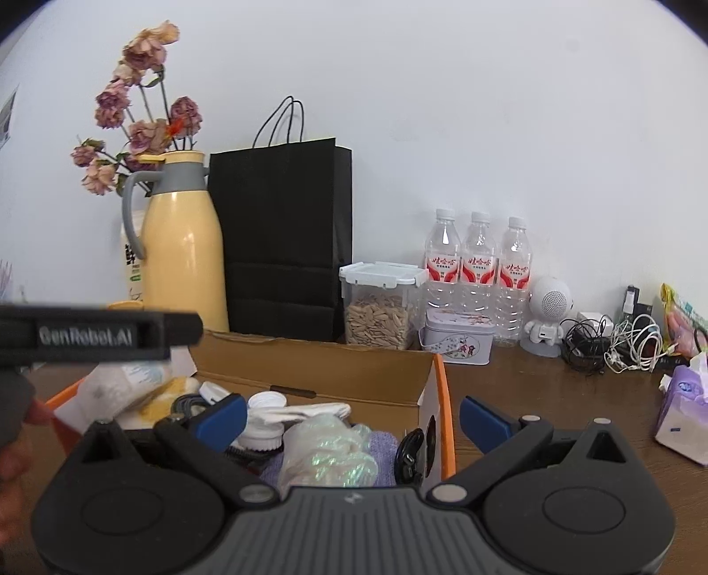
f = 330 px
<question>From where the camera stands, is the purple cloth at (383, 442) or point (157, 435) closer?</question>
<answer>Point (157, 435).</answer>
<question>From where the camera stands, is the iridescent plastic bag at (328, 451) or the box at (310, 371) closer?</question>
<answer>The iridescent plastic bag.</answer>
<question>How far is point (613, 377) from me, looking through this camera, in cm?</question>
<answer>41.5 cm.</answer>
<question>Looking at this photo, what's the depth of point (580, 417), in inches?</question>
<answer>12.9 in.</answer>
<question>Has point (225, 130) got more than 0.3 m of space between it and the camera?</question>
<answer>Yes.</answer>
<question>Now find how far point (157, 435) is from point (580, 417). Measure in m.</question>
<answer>0.429 m.</answer>
